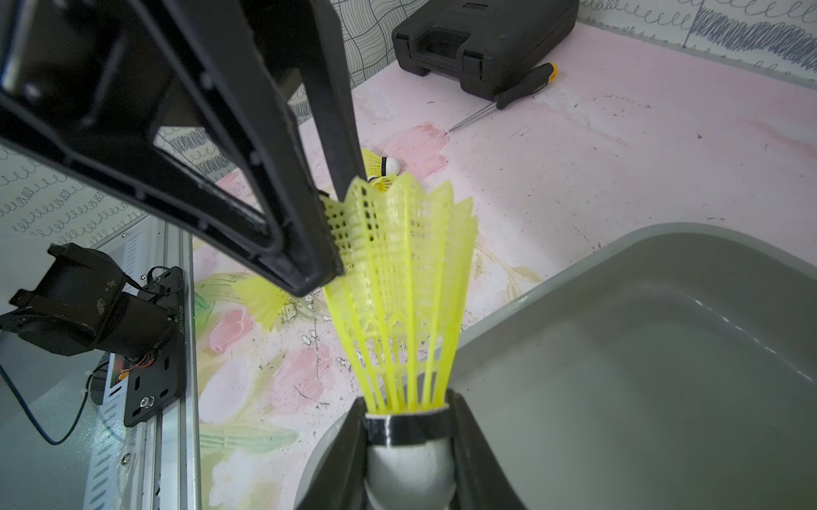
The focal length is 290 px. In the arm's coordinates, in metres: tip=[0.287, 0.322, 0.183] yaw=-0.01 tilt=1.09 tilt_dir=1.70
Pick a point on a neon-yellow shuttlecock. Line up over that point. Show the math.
Neon-yellow shuttlecock: pixel (378, 326)
Spot straight below the gripper: (406, 412)
Offset right in the picture ≈ 0.001 m
Offset up in the picture ≈ 0.016 m
Picture right, in the arm's axes = (cos(yaw), sin(yaw)) = (cos(-0.01), sin(-0.01)) = (1.000, -0.010)
Picture up, in the arm's axes = (-sin(yaw), cos(yaw)) = (0.010, 1.000)
Move = offset right × picture right + offset up × picture up = 0.001 × (1.000, -0.010) + 0.016 × (0.010, 1.000) = (0.001, 0.016) m
Goal = tip + move = (0.287, 0.322) + (0.001, 0.016) = (0.288, 0.338) m
Distance to move = √(0.001² + 0.016²) = 0.016 m
Lined up before moving (within 0.02 m)? 0.016 < 0.02, so yes
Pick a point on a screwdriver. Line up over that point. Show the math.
Screwdriver: pixel (540, 75)
Spot straight below the gripper: (406, 412)
Offset right in the picture ≈ 0.150 m
Offset up in the picture ≈ 0.387 m
Picture right, in the arm's axes = (cos(yaw), sin(yaw)) = (cos(-0.01), sin(-0.01)) = (1.000, -0.010)
Picture up, in the arm's axes = (-sin(yaw), cos(yaw)) = (0.010, 1.000)
Move = offset right × picture right + offset up × picture up = 0.150 × (1.000, -0.010) + 0.387 × (0.010, 1.000) = (0.154, 0.386) m
Goal = tip + move = (0.287, 0.322) + (0.154, 0.386) = (0.441, 0.708) m
Distance to move = √(0.154² + 0.386²) = 0.416 m
Lined up before moving (within 0.02 m)? 0.416 ≥ 0.02, so no
